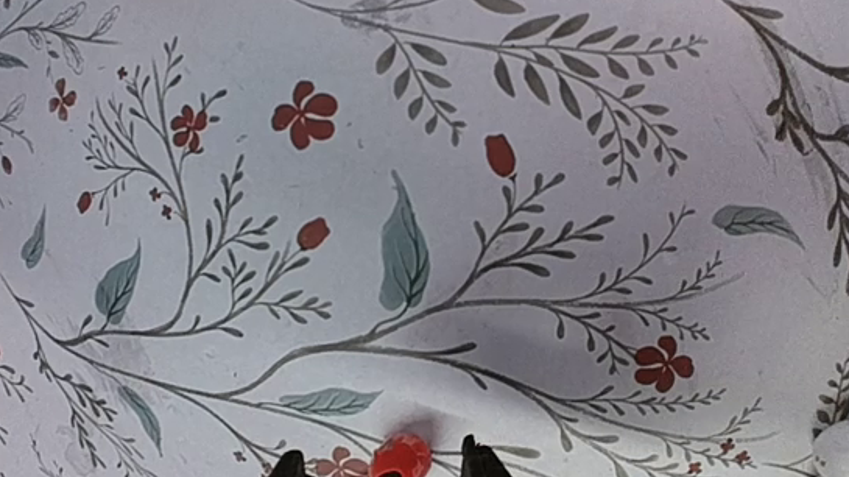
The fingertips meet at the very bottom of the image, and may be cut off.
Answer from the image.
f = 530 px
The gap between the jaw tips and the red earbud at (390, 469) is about 2 cm.
